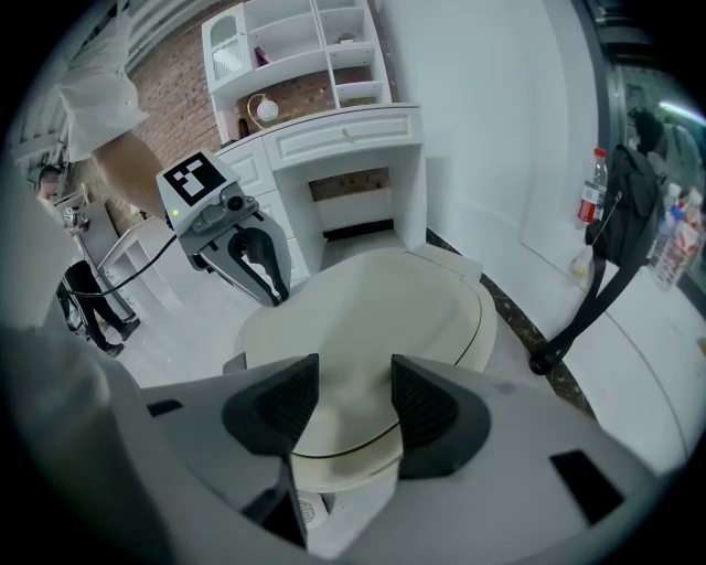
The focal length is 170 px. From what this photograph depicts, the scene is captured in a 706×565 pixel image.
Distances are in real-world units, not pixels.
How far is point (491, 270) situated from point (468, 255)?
0.16 meters

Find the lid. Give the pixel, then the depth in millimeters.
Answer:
[386, 321], 127 millimeters

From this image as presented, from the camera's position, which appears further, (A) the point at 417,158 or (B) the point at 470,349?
(A) the point at 417,158

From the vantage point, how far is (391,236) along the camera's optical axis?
1.32m

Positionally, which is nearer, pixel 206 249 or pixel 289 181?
pixel 206 249

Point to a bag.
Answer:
(601, 276)

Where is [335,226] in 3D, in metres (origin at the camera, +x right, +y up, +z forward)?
(-0.158, 0.416, 1.393)

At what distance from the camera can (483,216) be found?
1.784 ft

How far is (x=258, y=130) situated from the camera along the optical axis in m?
0.90

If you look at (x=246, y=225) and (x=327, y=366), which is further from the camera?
(x=246, y=225)

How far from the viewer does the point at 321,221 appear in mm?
1361

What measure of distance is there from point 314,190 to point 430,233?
3.078 feet

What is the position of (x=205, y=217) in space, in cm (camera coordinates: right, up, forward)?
(-16.5, 6.4, 14.4)

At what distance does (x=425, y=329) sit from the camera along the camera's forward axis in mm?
117

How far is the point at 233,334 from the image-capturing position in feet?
2.54

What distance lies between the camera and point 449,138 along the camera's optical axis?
0.59m

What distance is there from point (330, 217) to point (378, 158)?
59.9cm

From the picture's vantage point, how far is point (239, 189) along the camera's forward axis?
158mm

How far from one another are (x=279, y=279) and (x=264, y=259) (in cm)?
5.2
